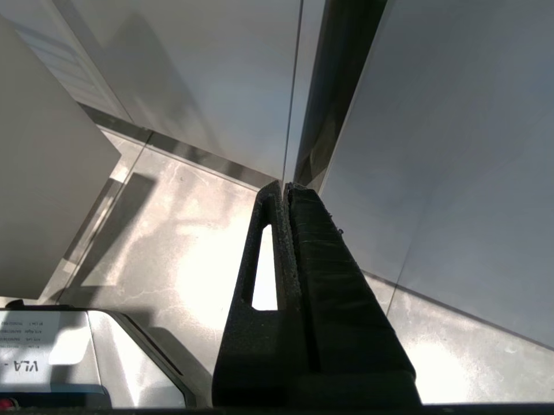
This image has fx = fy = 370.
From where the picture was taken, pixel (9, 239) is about 0.504 meters away.
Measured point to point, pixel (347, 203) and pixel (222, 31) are 0.231 meters apart.
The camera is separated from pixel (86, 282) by 0.724 meters.
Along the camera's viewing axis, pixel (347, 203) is 0.441 meters out.
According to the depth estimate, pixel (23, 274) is 0.559 meters from the camera.
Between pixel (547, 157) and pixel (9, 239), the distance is 0.613 meters.
